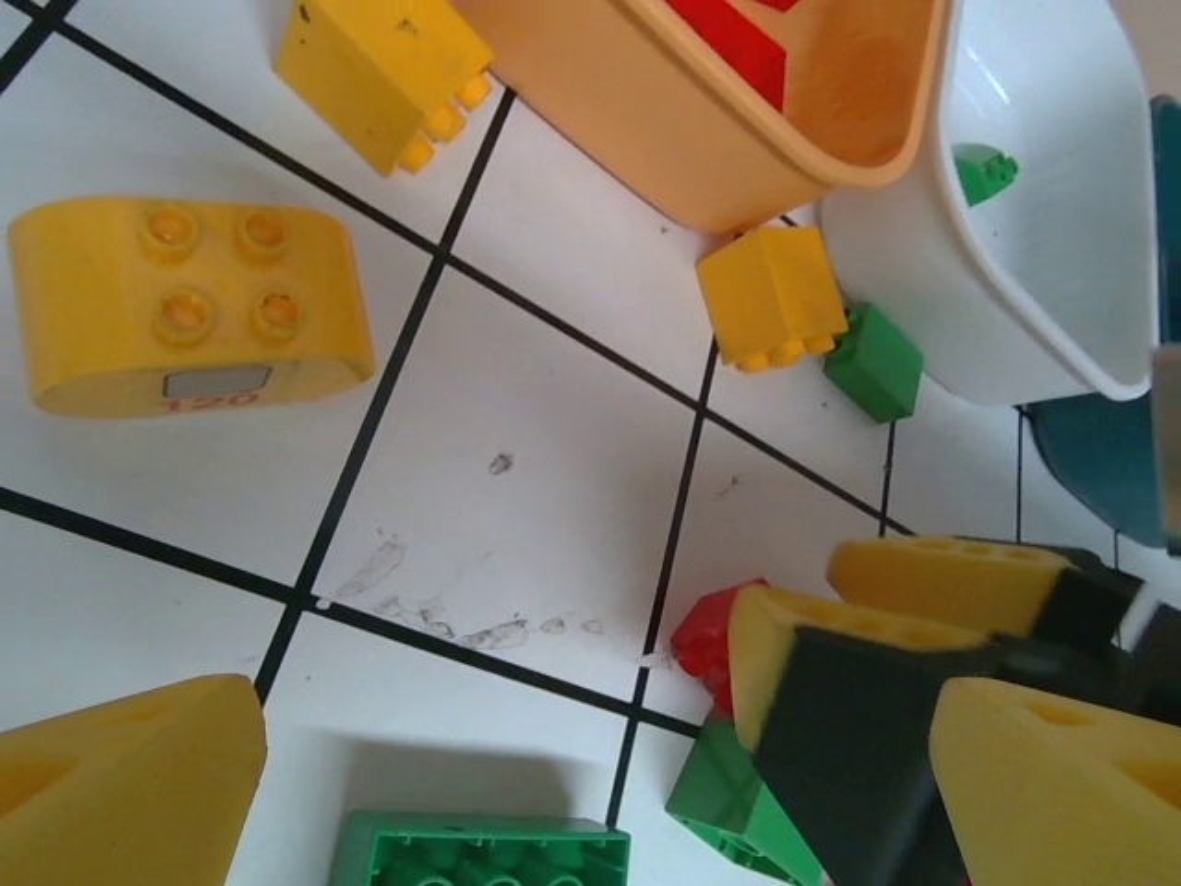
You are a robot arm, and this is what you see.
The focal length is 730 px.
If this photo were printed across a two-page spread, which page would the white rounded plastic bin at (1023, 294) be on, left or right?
right

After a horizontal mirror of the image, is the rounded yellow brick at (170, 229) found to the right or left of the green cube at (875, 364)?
right

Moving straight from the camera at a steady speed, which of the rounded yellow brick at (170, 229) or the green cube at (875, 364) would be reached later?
the green cube

